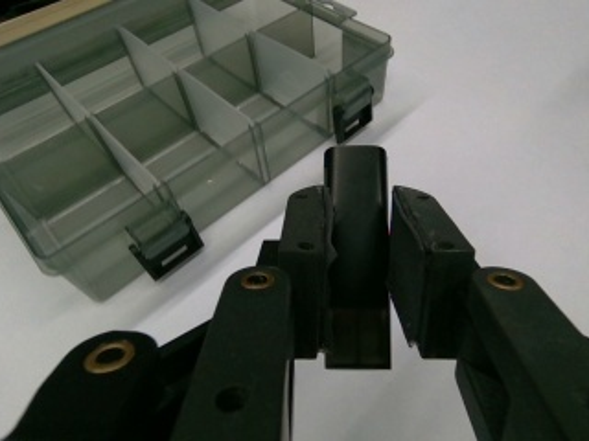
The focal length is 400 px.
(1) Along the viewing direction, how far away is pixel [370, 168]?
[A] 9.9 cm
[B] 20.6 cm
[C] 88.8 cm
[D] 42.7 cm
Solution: A
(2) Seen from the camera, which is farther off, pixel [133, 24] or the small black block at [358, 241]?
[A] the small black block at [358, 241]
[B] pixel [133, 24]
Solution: B
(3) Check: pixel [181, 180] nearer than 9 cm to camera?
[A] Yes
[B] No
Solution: B
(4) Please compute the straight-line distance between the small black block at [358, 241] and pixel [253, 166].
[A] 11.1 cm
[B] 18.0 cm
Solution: A
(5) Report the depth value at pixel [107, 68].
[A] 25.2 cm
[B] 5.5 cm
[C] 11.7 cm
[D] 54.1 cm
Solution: A
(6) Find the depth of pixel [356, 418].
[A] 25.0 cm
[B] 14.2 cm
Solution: B
